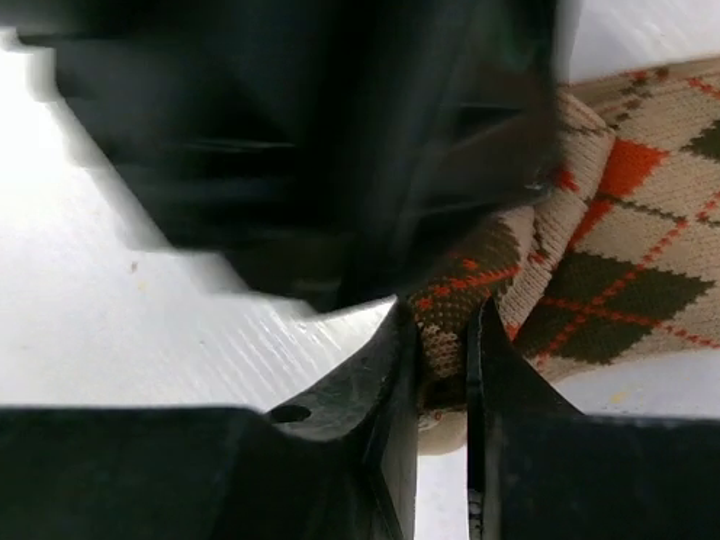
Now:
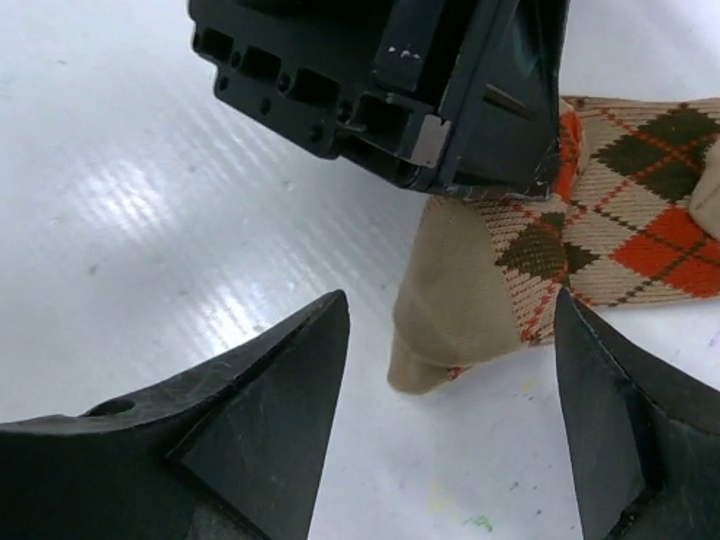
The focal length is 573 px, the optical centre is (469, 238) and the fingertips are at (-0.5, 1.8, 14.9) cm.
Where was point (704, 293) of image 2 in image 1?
out of view
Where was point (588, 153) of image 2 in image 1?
[678, 145]
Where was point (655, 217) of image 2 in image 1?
out of view
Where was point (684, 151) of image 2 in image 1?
out of view
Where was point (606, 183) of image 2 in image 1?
[709, 182]
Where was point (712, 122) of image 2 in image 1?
out of view
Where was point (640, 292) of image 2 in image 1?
out of view
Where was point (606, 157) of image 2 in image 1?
[703, 147]
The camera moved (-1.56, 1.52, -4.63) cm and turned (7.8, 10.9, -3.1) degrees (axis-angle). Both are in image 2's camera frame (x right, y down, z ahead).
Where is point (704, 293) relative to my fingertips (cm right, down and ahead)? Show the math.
Match in image 1: out of view, so can't triangulate
Depth ≈ 20.7 cm
Right of the camera = (x − centre x) × depth ÷ focal length = (704 − 469) × 20.7 ÷ 573 = 8.5 cm
Down from the camera = (y − centre y) × depth ÷ focal length = (293 − 238) × 20.7 ÷ 573 = 2.0 cm
From the fingertips = (right, down, depth) − fingertips = (8.5, 2.0, 20.7) − (-0.5, 1.8, 14.9) = (9.0, 0.2, 5.8) cm
Would the fingertips close on that exact spot? no
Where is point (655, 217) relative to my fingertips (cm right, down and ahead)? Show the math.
Match in image 1: out of view, so can't triangulate
Depth ≈ 20.9 cm
Right of the camera = (x − centre x) × depth ÷ focal length = (655 − 469) × 20.9 ÷ 573 = 6.8 cm
Down from the camera = (y − centre y) × depth ÷ focal length = (217 − 238) × 20.9 ÷ 573 = -0.8 cm
From the fingertips = (right, down, depth) − fingertips = (6.8, -0.8, 20.9) − (-0.5, 1.8, 14.9) = (7.3, -2.6, 6.0) cm
Would the fingertips close on that exact spot? no
